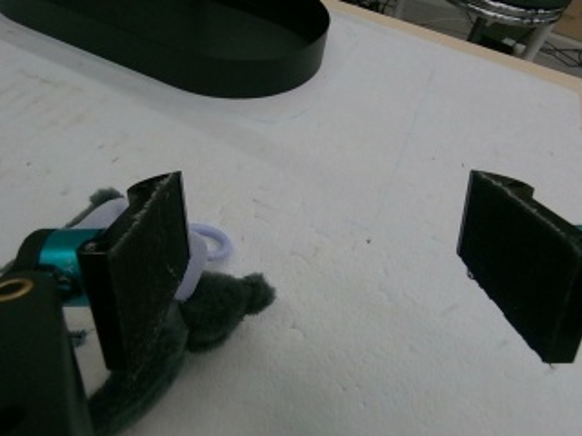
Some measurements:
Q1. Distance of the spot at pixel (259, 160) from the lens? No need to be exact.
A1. 24cm

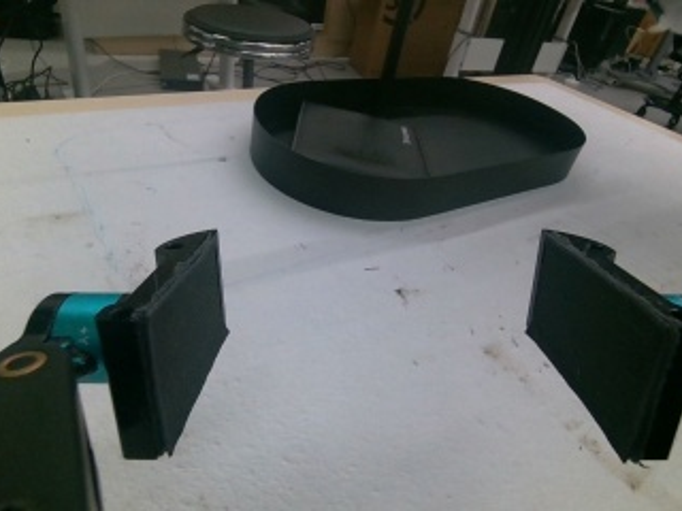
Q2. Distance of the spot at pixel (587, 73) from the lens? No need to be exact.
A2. 355cm

